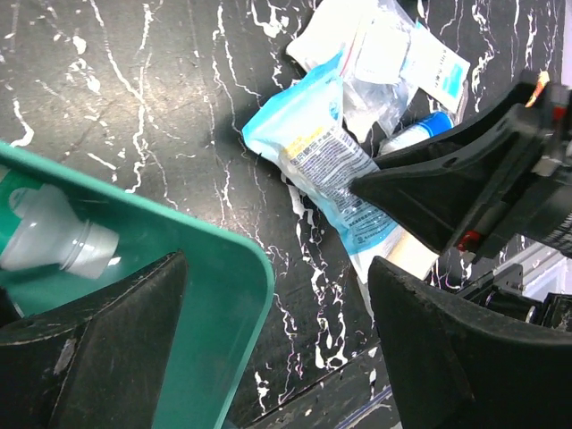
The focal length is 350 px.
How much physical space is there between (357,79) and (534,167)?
160mm

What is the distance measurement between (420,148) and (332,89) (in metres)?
0.073

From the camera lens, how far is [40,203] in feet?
0.527

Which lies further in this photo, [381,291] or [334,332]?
[334,332]

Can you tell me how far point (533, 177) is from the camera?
17.3 cm

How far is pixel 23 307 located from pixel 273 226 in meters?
0.170

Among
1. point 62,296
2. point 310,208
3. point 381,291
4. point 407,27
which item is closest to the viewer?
point 381,291

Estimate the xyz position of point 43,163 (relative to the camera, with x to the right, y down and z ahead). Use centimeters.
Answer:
(-6.4, -1.5, 9.3)

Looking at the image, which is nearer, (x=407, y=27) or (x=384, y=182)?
(x=384, y=182)

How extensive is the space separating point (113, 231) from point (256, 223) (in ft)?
0.366

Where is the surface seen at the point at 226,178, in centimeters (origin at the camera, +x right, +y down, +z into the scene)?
(-3.9, -2.8, 25.7)

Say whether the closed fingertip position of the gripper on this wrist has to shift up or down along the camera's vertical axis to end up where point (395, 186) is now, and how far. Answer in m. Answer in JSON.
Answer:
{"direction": "up", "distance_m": 0.039}

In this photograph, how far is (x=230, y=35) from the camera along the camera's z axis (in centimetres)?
24.3

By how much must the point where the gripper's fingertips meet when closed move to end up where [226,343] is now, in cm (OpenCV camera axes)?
(-2.1, 3.6, 0.3)

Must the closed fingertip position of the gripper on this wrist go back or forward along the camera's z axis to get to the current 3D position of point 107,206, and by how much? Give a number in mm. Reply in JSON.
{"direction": "forward", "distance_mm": 46}

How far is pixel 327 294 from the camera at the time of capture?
1.077ft

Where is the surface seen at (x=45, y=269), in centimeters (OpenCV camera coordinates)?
(-13.1, 2.9, 19.3)

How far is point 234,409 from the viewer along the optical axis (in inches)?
11.38

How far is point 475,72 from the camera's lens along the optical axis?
1.346 ft

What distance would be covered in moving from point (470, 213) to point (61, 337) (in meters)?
0.202

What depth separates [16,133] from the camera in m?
0.187

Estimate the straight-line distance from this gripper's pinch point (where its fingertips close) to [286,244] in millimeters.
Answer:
145

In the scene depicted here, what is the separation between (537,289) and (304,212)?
0.535m

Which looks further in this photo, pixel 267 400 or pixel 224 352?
pixel 267 400

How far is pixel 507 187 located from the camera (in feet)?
0.588

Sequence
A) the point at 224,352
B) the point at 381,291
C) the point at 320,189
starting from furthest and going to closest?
the point at 320,189 → the point at 224,352 → the point at 381,291

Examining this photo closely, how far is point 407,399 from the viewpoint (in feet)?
0.335
